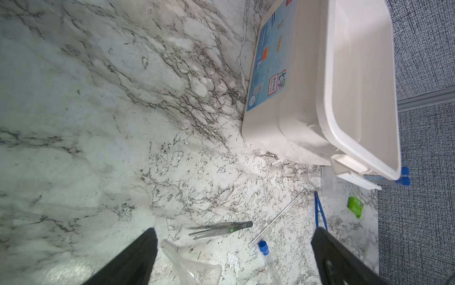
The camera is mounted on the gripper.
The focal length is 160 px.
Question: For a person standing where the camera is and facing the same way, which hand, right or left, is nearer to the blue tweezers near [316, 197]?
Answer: Right

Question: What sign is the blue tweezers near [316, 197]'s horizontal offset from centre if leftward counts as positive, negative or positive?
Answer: Negative

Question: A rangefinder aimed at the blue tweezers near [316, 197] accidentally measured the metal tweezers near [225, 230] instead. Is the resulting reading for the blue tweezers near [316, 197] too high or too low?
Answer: Too low

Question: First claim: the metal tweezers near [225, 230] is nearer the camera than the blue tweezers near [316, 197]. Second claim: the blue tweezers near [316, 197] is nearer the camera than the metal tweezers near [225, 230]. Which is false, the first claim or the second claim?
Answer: The second claim

